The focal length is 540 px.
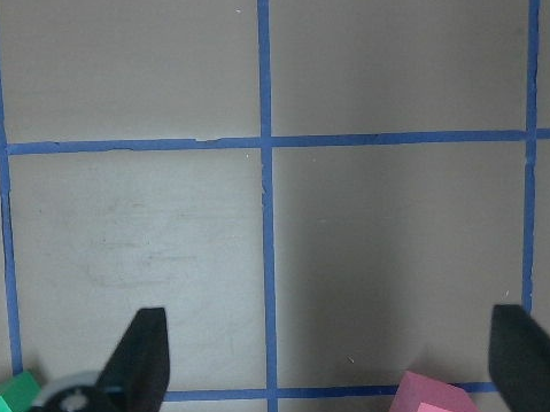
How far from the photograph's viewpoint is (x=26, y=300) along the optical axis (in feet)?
1.648

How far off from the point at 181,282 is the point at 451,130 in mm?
281

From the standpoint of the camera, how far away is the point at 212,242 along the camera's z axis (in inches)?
19.36

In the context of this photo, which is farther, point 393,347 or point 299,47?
point 393,347

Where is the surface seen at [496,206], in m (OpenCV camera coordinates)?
(0.201, 0.000, 0.482)

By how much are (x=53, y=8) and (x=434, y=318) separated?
0.440 m

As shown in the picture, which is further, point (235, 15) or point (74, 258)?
point (74, 258)

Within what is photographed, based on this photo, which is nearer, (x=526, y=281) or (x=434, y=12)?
(x=434, y=12)

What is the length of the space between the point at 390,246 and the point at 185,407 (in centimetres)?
24.5

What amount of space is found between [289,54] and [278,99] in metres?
0.040

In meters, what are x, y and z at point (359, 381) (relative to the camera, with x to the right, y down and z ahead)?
(0.080, 0.164, 0.507)

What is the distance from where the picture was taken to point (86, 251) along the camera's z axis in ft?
1.625

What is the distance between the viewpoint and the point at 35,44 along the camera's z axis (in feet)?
1.544

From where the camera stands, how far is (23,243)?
49.5 centimetres

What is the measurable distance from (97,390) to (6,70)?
0.446m

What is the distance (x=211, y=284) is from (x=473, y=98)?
289mm

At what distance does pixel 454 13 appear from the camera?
460 millimetres

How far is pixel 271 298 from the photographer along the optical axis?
498 mm

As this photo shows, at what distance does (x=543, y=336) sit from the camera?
123 mm

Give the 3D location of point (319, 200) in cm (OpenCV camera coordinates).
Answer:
(4.1, -0.5, 48.5)

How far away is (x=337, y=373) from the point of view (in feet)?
1.661
